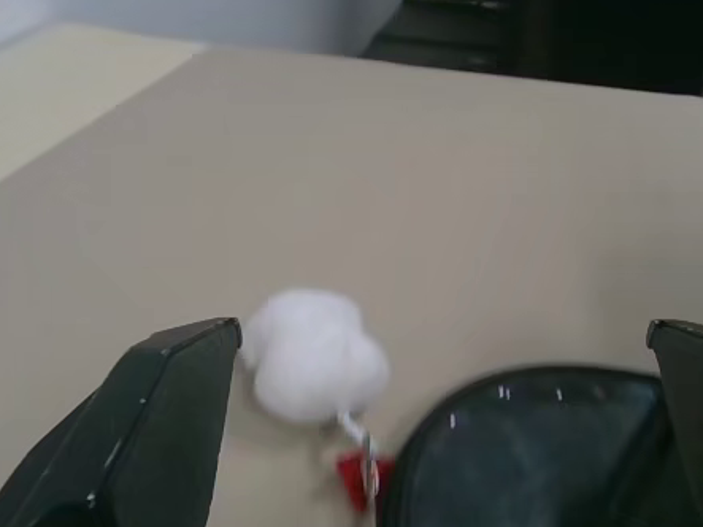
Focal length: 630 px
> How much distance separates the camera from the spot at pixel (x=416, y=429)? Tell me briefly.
The spot at pixel (x=416, y=429) sits about 244mm away.
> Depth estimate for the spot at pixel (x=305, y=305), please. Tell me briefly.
About 277mm from the camera.
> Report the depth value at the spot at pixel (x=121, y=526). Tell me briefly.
Approximately 62mm.
